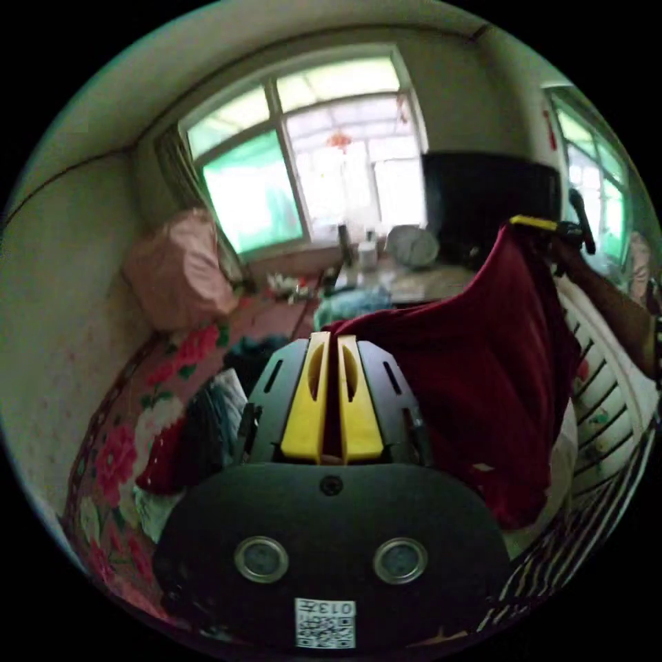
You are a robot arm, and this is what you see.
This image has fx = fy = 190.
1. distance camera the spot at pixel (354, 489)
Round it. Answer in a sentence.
That's 5 cm.
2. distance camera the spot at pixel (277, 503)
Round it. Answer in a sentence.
That's 4 cm.
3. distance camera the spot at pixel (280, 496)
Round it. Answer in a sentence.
That's 4 cm.
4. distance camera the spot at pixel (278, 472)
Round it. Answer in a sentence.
That's 5 cm.
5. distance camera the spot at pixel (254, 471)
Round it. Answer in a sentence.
That's 5 cm.
